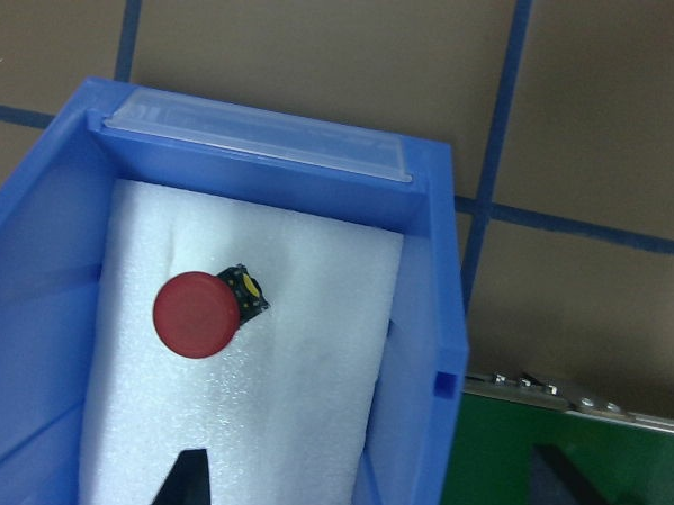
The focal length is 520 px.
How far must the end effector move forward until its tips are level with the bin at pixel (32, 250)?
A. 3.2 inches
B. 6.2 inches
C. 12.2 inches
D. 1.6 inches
A
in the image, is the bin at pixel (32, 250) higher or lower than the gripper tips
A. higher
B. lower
A
